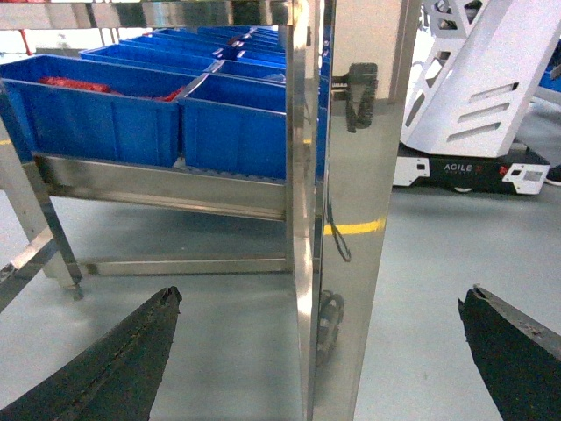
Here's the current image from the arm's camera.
Looking at this photo, is the point at 297,181 farther from the camera than the white wheeled machine seen at 473,96? (yes/no) no
Give the 3D distance separating the white wheeled machine seen at 473,96 and the point at 297,181. In cm, please. Number only. 83.0
Camera distance of the point at 494,346? In cm, please. Number only. 8.4
How far back is the point at 472,70 relative to the point at 110,186, as seen by the camera? In cm, please. Number only. 30.1
